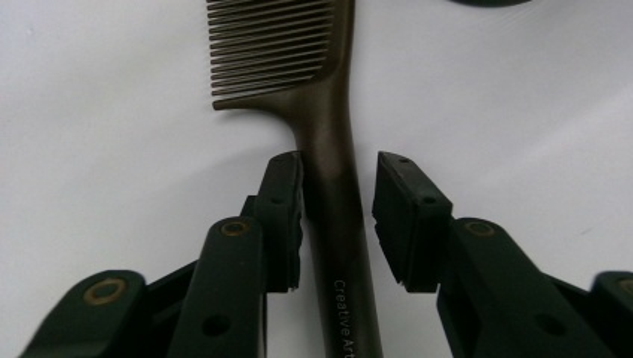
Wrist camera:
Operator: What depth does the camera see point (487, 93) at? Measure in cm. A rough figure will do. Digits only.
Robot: 11
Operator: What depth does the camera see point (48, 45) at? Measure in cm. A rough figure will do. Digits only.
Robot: 11
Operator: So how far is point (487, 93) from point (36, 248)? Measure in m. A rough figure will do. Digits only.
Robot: 0.17
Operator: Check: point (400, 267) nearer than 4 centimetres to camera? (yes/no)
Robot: no
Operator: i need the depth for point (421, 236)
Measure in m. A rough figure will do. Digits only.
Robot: 0.07
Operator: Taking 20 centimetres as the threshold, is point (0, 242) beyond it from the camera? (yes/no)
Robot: no
